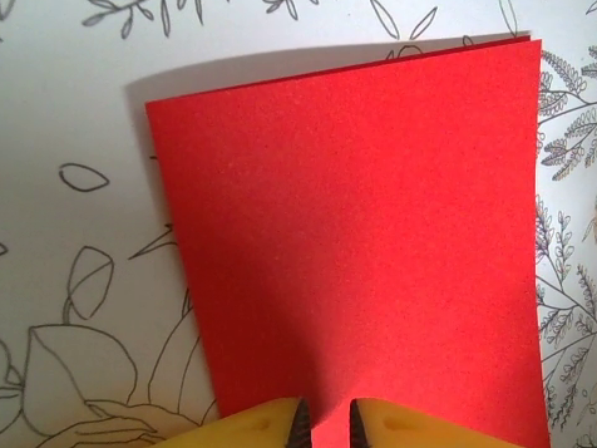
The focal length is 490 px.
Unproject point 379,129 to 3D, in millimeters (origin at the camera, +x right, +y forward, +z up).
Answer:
(15, 93, 18)

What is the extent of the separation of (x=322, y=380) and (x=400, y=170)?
0.045 m

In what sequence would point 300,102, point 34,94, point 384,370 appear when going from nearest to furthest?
point 34,94
point 300,102
point 384,370

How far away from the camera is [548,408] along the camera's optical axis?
0.154m

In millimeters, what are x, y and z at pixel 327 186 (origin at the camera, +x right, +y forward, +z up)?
(5, 88, 7)

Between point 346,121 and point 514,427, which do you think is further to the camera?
point 514,427

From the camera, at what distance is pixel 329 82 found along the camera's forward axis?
8.5cm

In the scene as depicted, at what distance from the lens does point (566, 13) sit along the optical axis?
0.126 m

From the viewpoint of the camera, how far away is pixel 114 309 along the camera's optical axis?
71 mm

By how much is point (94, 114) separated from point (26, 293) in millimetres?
25

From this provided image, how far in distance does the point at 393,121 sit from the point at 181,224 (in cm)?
4.6

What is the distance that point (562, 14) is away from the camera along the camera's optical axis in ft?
0.412

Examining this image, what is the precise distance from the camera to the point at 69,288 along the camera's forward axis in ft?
0.222

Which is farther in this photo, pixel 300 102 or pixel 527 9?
pixel 527 9

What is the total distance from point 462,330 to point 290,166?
6.5 cm

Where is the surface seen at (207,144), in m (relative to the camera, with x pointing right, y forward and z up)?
(-0.014, 0.075, 0.012)

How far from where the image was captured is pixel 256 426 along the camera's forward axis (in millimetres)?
77

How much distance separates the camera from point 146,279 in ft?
0.241

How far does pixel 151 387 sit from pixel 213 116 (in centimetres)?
4.3

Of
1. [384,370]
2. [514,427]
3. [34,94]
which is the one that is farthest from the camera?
[514,427]

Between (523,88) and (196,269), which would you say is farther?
(523,88)

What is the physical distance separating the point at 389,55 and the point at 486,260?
57 mm

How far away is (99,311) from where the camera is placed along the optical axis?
0.231 feet
